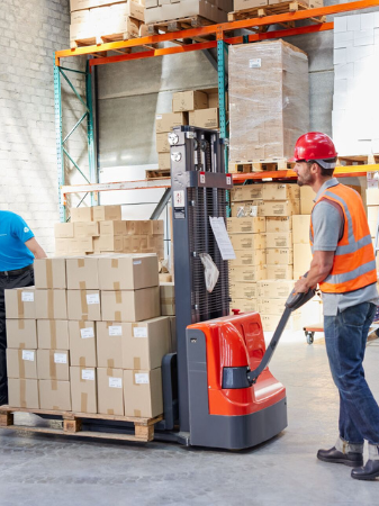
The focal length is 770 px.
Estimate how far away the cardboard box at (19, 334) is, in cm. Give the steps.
Endpoints: (6, 334), (36, 334)
Actual size: about 21.9 cm
Size in pixels = 36 - 6 = 30 px
Distance from the camera = focal length * actual size / size in pixels = 770 * 21.9 / 30 = 562.1 cm
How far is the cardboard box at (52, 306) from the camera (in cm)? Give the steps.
Endpoints: (34, 303), (66, 303)
Actual size: about 22.5 cm
Size in pixels = 66 - 34 = 32 px
Distance from the camera = focal length * actual size / size in pixels = 770 * 22.5 / 32 = 541.4 cm
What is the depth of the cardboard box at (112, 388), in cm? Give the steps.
Endpoints: (109, 367), (111, 414)
Actual size: about 31.4 cm
Size in pixels = sqrt((111 - 109)^2 + (414 - 367)^2) = 47 px
Distance from the camera = focal length * actual size / size in pixels = 770 * 31.4 / 47 = 514.4 cm
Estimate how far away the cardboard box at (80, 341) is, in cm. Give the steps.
Endpoints: (81, 320), (83, 367)
Actual size: about 31.7 cm
Size in pixels = sqrt((83 - 81)^2 + (367 - 320)^2) = 47 px
Distance from the camera = focal length * actual size / size in pixels = 770 * 31.7 / 47 = 519.3 cm
